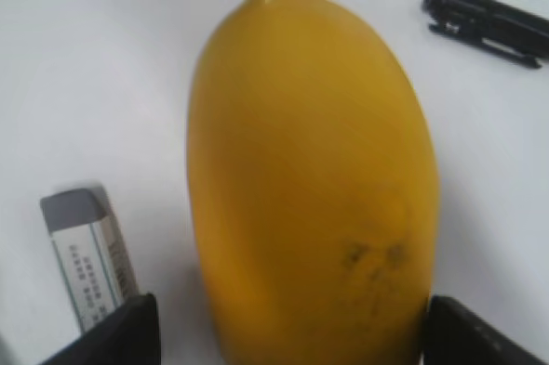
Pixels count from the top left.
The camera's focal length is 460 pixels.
Q1. What do the fingertips have to move, sideways, up/down and forward/back, to reach the pen in centimeters?
A1. Right 7.0 cm; up 7.4 cm; forward 4.9 cm.

